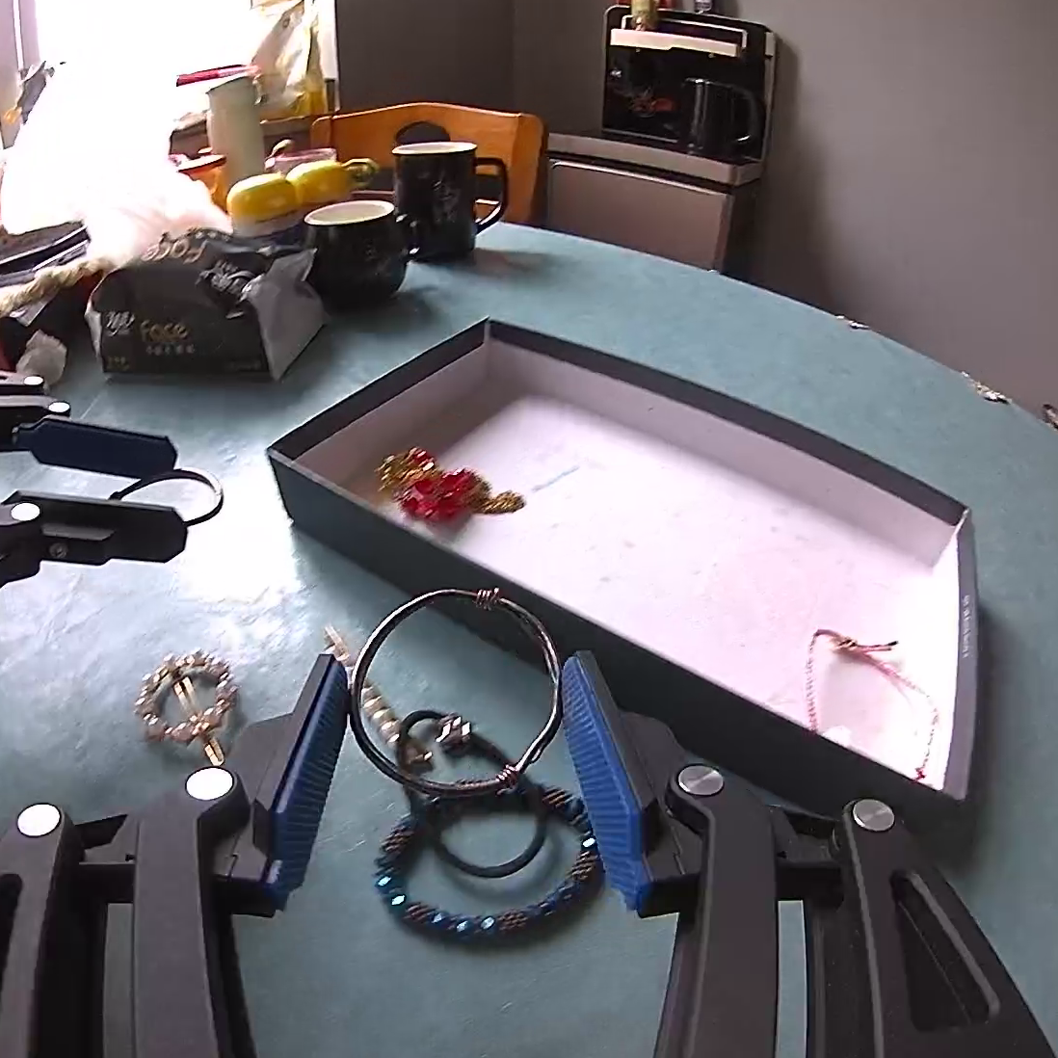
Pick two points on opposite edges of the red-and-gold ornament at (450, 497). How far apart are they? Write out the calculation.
True span ≈ 5.6 cm
Edges: (378, 468), (492, 515)
Span in pixels = √((492 - 378)² + (515 - 468)²) = 123 px
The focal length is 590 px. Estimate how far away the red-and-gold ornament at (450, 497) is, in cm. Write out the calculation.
Depth = focal length × true span / span in pixels = 590 × 5.6 / 123 = 26.9 cm
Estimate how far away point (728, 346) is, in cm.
40.8
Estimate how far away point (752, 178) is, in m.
0.975
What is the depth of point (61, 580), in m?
0.245
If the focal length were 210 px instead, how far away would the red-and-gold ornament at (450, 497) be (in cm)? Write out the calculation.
Depth = focal length × true span / span in pixels = 210 × 5.6 / 123 = 9.6 cm
